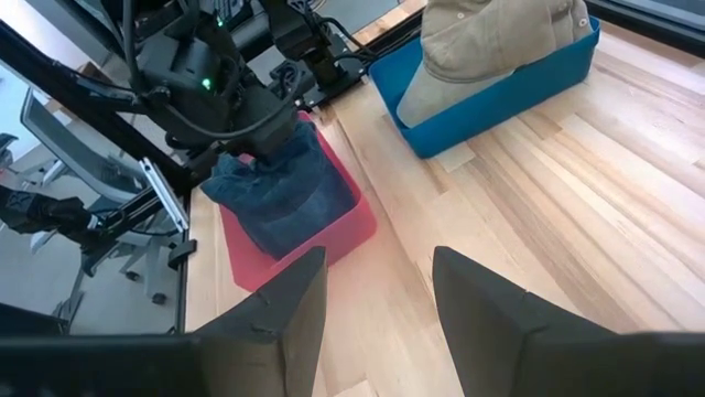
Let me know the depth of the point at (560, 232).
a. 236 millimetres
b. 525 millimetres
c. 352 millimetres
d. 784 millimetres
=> c
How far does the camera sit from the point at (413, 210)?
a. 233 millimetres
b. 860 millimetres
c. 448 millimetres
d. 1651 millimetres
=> c
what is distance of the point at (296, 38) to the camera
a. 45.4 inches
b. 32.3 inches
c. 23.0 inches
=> c
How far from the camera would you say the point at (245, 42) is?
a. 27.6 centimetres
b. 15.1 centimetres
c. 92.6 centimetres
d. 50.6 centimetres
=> c
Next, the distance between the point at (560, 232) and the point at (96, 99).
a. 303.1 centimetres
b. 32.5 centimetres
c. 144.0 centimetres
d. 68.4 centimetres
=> d
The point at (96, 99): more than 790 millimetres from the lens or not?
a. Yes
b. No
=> b
